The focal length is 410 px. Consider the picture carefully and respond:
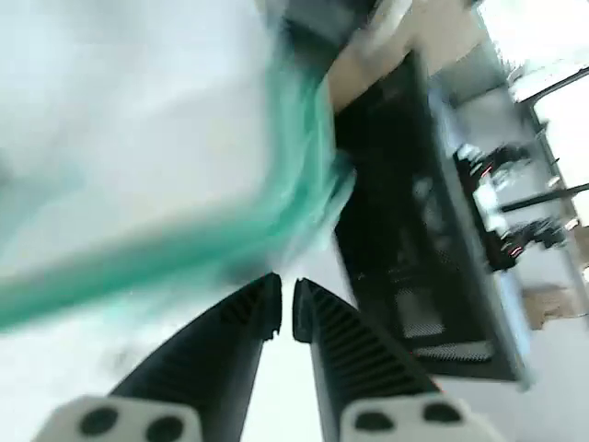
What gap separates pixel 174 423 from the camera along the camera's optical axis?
72 millimetres

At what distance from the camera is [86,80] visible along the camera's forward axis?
31.4 centimetres

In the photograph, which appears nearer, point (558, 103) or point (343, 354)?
point (343, 354)

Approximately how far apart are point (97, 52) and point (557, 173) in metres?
1.95

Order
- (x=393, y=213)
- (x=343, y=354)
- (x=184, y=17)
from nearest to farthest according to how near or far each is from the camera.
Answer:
(x=343, y=354) → (x=184, y=17) → (x=393, y=213)

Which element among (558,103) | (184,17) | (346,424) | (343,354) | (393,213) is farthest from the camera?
(558,103)

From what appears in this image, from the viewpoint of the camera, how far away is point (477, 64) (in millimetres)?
1753

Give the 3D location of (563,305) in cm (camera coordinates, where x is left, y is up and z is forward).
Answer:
(-108.7, -35.1, 173.8)

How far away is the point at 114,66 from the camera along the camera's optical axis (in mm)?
338

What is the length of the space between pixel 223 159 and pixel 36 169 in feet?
0.55

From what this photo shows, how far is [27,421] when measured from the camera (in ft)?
0.76

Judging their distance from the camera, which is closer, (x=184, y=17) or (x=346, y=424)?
(x=346, y=424)

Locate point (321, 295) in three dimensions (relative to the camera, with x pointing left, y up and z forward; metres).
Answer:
(-0.006, -0.022, 0.125)

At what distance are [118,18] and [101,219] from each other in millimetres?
181

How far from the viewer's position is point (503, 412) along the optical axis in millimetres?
1899

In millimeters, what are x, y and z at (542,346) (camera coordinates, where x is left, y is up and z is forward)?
(-1032, -541, 1796)

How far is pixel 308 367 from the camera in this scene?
446mm

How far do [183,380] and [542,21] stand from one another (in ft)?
6.80

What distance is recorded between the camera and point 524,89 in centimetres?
181.6

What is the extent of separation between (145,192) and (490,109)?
193.4 centimetres

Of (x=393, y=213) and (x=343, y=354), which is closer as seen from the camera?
(x=343, y=354)

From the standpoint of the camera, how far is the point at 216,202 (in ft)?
1.26
